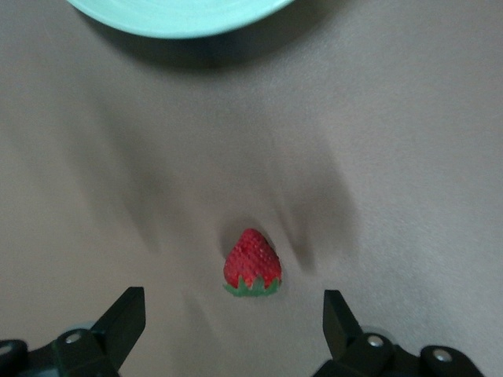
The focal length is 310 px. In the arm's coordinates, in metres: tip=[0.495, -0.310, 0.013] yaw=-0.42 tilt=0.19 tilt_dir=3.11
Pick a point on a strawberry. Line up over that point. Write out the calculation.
Strawberry: pixel (252, 269)
Spot straight below the gripper: (236, 303)
Gap right in the picture: about 0.010 m
Gap up in the picture: about 0.022 m
Picture right, in the arm's axes = (cos(yaw), sin(yaw)) = (cos(-0.42), sin(-0.42)) = (0.913, -0.408)
Picture up, in the arm's axes = (-sin(yaw), cos(yaw)) = (0.408, 0.913)
Move = gap right * picture right + gap up * picture up = 0.010 * (0.913, -0.408) + 0.022 * (0.408, 0.913) = (0.018, 0.016) m
New position = tip + move = (0.495, -0.310) + (0.018, 0.016) = (0.513, -0.294) m
Length of the move = sqrt(0.018^2 + 0.016^2) = 0.024 m
Lined up to begin with (within 0.02 m)? 0.024 >= 0.02, so no
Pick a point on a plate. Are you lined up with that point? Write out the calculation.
Plate: pixel (158, 19)
Spot straight below the gripper: (236, 303)
Gap right in the picture: about -0.034 m
Gap up in the picture: about 0.147 m
Picture right, in the arm's axes = (cos(yaw), sin(yaw)) = (cos(-0.42), sin(-0.42)) = (0.913, -0.408)
Picture up, in the arm's axes = (-sin(yaw), cos(yaw)) = (0.408, 0.913)
Move = gap right * picture right + gap up * picture up = -0.034 * (0.913, -0.408) + 0.147 * (0.408, 0.913) = (0.029, 0.148) m
New position = tip + move = (0.495, -0.310) + (0.029, 0.148) = (0.524, -0.162) m
Length of the move = sqrt(0.029^2 + 0.148^2) = 0.151 m
Lined up (within 0.02 m)? 0.151 >= 0.02, so no
